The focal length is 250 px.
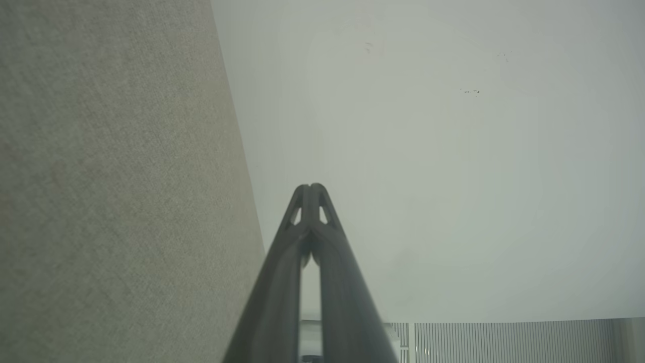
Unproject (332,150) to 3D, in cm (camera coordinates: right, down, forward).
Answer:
(2.8, -5.1, 54.3)

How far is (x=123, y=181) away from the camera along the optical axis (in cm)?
16.7

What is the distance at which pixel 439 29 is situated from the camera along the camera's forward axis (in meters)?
0.40

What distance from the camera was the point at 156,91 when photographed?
0.652 ft

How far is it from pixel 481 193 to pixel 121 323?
66.2 centimetres

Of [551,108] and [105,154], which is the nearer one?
[105,154]

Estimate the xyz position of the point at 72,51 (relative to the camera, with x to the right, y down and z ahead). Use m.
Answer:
(-0.138, -0.069, 0.131)

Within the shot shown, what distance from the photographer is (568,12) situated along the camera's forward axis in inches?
14.83

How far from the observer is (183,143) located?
9.23 inches

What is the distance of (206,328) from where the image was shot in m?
0.28

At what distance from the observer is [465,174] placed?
549 mm

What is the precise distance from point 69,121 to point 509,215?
0.78m

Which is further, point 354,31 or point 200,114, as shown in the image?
point 354,31

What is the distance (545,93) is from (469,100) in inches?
5.66

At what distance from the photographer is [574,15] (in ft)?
1.24

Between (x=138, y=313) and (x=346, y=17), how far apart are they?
0.49 metres

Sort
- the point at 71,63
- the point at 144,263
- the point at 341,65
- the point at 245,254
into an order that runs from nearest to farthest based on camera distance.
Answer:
the point at 71,63 → the point at 144,263 → the point at 245,254 → the point at 341,65

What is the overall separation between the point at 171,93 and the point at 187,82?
0.03 metres

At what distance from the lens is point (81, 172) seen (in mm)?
138

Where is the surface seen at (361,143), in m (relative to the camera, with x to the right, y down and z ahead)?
(0.090, -0.065, 0.525)

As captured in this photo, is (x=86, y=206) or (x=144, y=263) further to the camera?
(x=144, y=263)

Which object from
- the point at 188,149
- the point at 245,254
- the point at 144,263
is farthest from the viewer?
the point at 245,254

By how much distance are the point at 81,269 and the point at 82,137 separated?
78 millimetres
